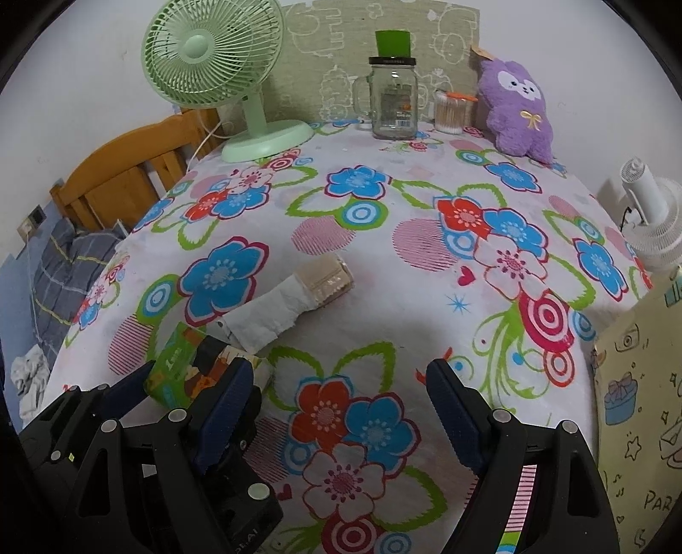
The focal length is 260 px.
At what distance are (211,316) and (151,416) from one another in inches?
3.46

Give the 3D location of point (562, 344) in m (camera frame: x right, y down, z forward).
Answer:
(0.154, 0.036, 0.130)

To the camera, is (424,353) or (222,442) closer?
(222,442)

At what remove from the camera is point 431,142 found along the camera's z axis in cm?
34.4

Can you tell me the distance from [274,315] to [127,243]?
28.3 cm

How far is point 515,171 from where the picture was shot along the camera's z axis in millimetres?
280

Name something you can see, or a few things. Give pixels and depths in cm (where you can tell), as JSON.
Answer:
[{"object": "cloth roll", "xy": [290, 305], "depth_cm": 15.8}, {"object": "pack", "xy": [188, 375], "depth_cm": 12.4}, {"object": "plush", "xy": [518, 113], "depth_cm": 27.4}, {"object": "printed bag", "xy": [640, 405]}]

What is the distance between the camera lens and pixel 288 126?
395mm

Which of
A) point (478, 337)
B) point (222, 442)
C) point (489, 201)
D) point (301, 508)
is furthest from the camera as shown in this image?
point (489, 201)

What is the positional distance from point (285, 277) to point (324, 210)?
8.8 cm

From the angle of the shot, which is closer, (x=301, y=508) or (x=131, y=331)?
(x=301, y=508)

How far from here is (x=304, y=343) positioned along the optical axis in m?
0.157

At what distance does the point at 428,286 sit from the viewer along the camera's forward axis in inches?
6.84

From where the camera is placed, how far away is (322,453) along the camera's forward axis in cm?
11.5

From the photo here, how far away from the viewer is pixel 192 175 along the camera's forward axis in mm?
370

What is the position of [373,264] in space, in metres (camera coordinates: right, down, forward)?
(0.025, -0.021, 0.192)

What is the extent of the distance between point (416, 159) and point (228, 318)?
299 mm

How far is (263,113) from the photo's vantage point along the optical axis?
363mm
